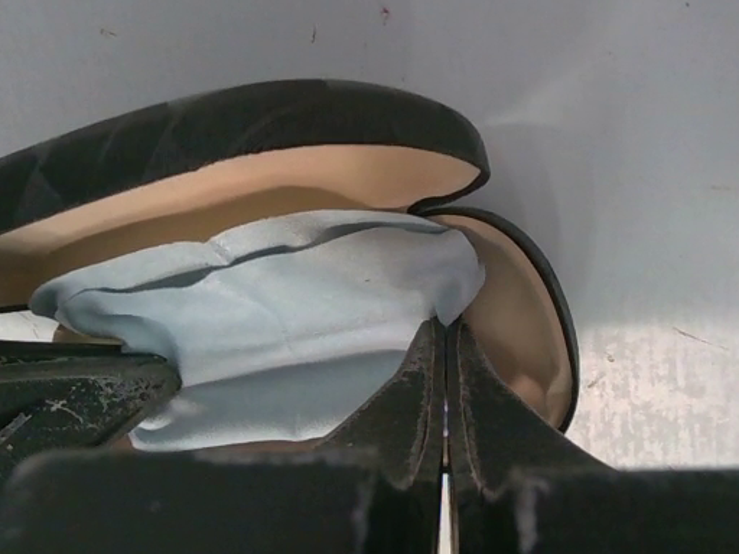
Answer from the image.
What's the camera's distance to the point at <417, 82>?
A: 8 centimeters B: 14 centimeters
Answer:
B
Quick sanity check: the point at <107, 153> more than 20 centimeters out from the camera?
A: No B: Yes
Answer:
A
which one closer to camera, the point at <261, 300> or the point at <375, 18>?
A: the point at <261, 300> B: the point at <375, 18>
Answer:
B
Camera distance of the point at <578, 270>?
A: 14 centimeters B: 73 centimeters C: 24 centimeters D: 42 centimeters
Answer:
A
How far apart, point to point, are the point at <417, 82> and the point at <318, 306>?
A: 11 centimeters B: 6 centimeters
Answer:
B
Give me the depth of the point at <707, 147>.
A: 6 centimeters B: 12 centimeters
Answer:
B
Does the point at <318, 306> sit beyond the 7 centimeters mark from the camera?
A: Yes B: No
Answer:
A
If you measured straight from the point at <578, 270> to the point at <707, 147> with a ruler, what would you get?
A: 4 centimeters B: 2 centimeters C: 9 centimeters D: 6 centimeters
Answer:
A
